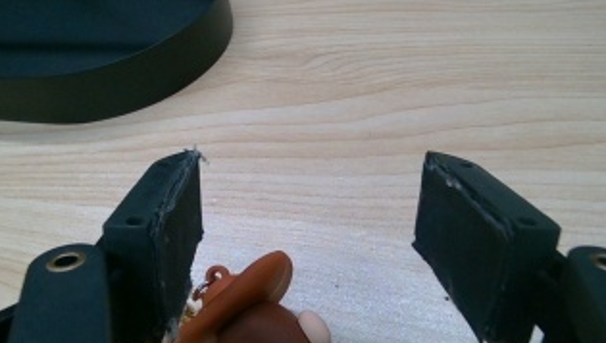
the tray wall at 110,89 distance from lens = 195 millimeters
measured depth of point 137,87 = 200 millimeters
brown figure charm pixel = 254,332
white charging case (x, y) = Not in the image
